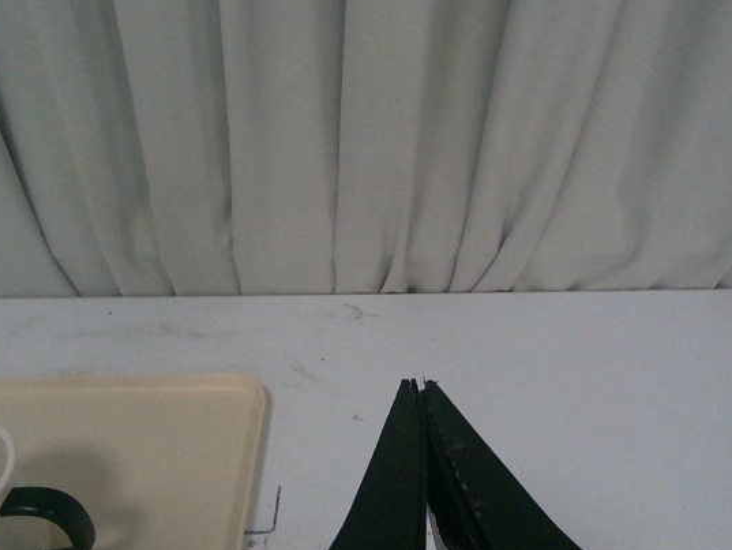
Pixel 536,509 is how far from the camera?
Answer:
7 cm
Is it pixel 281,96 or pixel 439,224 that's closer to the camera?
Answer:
pixel 281,96
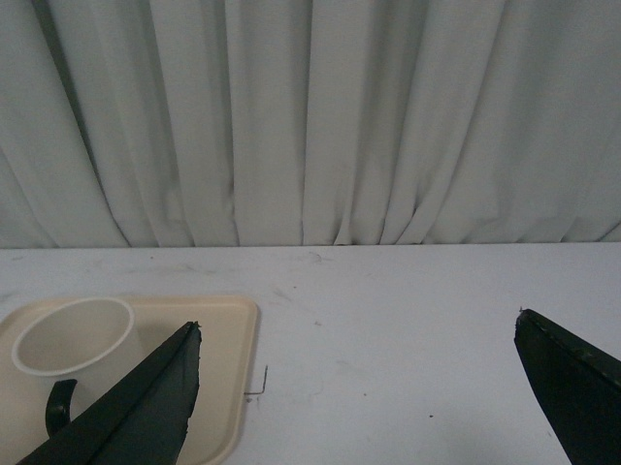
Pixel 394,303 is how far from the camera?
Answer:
52 cm
